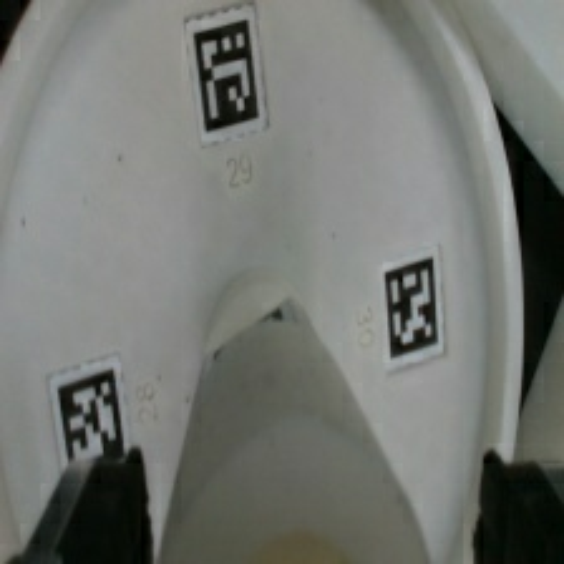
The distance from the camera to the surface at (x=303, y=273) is 15.3 cm.
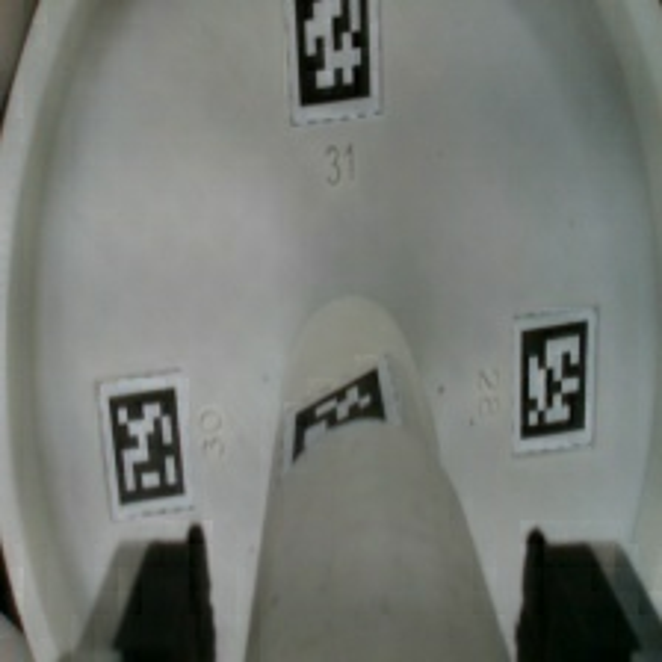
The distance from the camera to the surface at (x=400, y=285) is 13.6 cm.
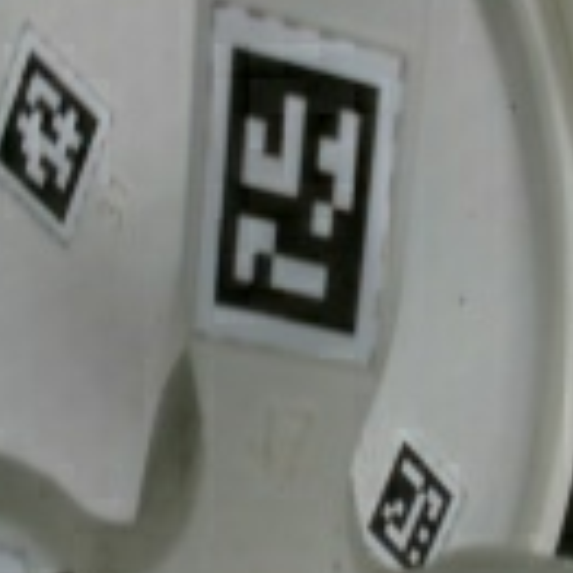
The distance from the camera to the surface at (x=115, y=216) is 19.6 cm.
